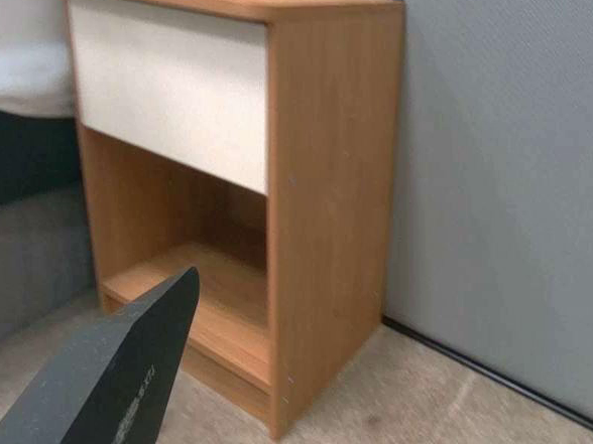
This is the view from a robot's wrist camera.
Question: Using depth, how far is point (582, 164) from point (524, 246)?
Answer: About 12.3 centimetres.

Question: Using depth, how far is point (197, 6) from point (249, 227)?
Answer: About 50.0 centimetres.

Question: Using depth, how far is point (542, 133) from point (488, 242)?
Answer: About 15.0 centimetres.

Question: In terms of depth, which comes first from the camera: point (249, 227) or point (582, 164)?
Answer: Point (582, 164).

Question: Let me know whether point (213, 269) is farther from the camera than 40 centimetres.
Answer: Yes.

Question: Which of point (197, 6) and point (542, 133) is at the greater distance from the camera?
Answer: Point (542, 133).

Question: Could you estimate how far point (488, 242) is from the camera?
Answer: About 73.5 centimetres.

Question: I want to know how far point (524, 246) is from the camera.
Answer: About 69.9 centimetres.

